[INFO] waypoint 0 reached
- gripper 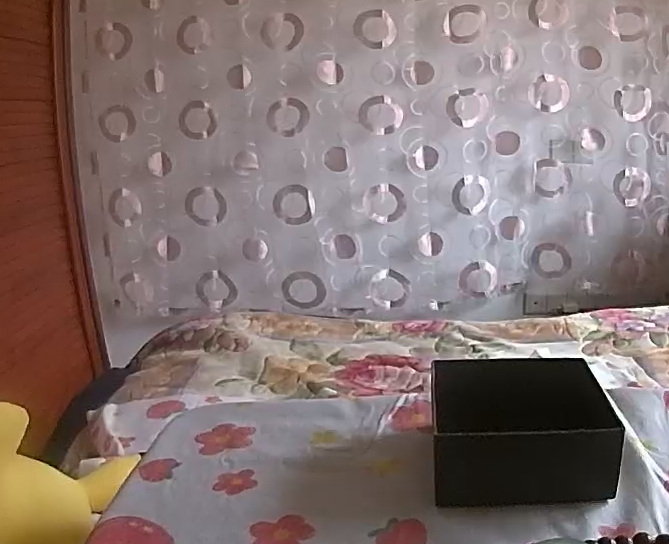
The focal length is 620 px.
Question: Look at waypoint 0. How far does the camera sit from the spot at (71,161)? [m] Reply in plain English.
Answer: 1.32 m from the camera.

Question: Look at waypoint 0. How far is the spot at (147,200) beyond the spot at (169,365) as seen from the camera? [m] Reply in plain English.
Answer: Approximately 0.92 m.

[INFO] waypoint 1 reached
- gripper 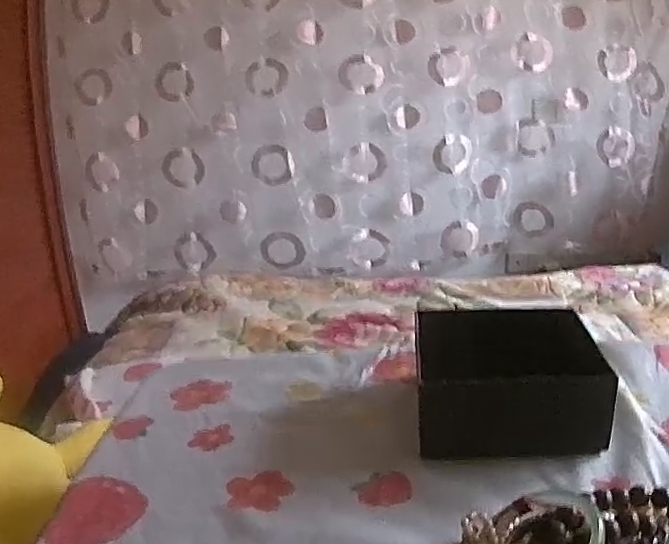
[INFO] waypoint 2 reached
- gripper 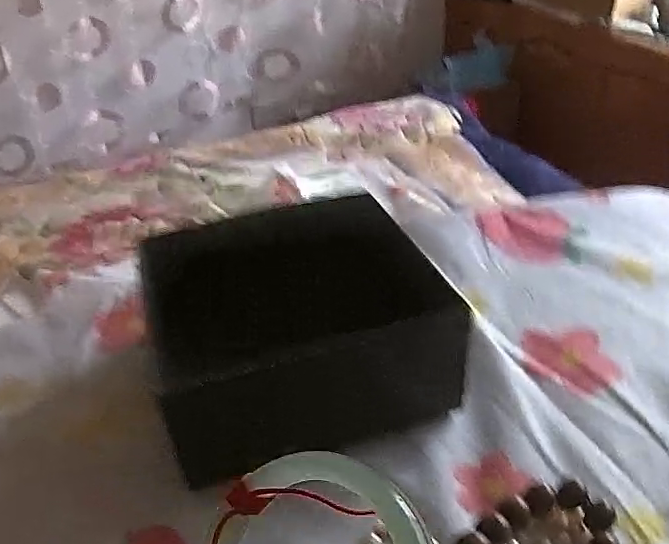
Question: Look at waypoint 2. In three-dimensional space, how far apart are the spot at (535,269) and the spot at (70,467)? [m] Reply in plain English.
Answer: About 0.29 m.

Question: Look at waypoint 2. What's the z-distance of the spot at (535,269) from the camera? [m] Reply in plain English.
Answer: The camera is 0.38 m from the spot at (535,269).

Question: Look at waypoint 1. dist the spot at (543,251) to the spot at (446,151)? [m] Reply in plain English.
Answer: Estimated: 0.54 m.

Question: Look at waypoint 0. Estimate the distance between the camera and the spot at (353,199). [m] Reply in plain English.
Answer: I'd estimate 2.25 m.

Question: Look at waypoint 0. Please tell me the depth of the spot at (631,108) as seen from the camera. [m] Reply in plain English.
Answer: The camera is 2.09 m from the spot at (631,108).

